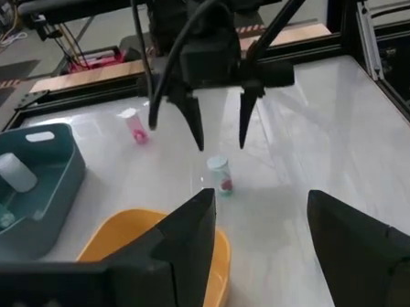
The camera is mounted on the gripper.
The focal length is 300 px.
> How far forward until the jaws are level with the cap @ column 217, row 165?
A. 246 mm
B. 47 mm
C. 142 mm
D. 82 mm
A
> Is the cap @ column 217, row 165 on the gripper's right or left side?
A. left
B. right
A
